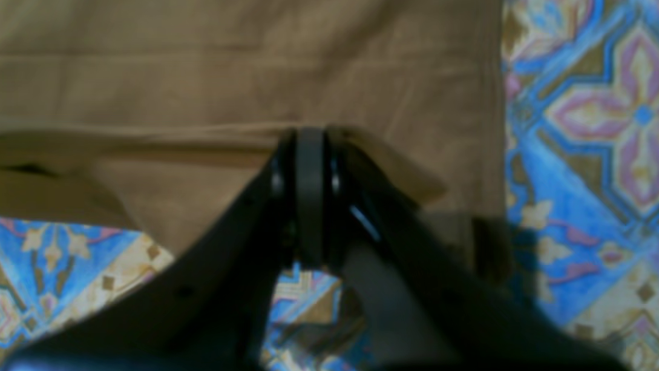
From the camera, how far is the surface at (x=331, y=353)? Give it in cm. 17.1 cm
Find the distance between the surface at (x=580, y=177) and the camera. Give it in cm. 16.2 cm
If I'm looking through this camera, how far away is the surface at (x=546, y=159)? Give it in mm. 164 mm
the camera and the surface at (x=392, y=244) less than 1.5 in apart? nope
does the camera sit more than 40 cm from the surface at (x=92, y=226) nope
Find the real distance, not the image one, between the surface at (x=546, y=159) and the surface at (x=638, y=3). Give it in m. 0.089 m
